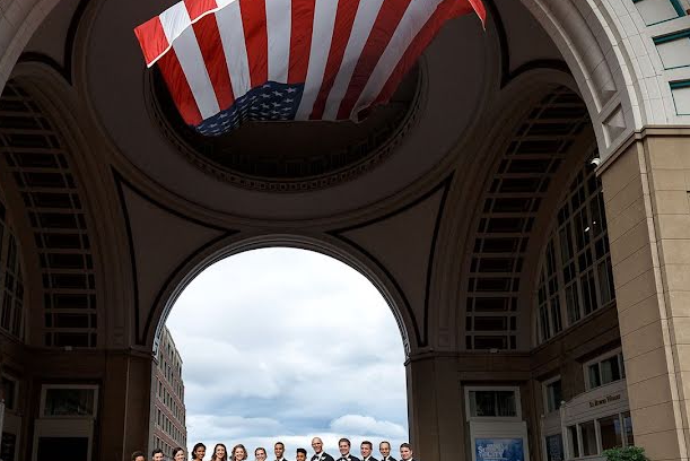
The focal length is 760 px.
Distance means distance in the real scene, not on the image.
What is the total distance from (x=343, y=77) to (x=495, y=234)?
53.7 ft

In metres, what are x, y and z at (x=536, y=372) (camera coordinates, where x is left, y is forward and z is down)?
(-7.41, 29.84, 5.49)

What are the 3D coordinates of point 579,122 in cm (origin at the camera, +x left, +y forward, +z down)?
(-772, 2552, -356)

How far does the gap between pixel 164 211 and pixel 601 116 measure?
1902 cm

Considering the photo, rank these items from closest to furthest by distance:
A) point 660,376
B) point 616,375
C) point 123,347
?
point 660,376 < point 616,375 < point 123,347

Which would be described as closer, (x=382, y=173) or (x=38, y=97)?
(x=38, y=97)

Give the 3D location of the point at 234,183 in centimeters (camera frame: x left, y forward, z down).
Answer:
(449, 3043, -190)

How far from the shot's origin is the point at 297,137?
1242 inches

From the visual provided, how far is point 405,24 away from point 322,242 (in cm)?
1848

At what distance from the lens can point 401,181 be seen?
1181 inches

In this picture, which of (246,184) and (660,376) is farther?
(246,184)

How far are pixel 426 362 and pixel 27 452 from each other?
15680mm

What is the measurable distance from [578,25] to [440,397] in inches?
733

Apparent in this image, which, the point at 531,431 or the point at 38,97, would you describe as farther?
the point at 531,431

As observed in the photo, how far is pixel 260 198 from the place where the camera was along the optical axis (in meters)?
31.1

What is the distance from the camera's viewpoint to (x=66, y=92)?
23076 millimetres

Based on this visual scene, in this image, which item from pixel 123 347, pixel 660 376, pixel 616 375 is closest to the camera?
pixel 660 376

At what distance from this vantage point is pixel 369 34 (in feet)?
47.0

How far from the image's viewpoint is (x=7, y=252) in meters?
26.3

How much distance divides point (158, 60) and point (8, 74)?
3.19 metres

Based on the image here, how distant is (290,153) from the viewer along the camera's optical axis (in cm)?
3227

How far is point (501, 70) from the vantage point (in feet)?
78.0

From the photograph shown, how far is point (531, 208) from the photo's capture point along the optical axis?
2931cm
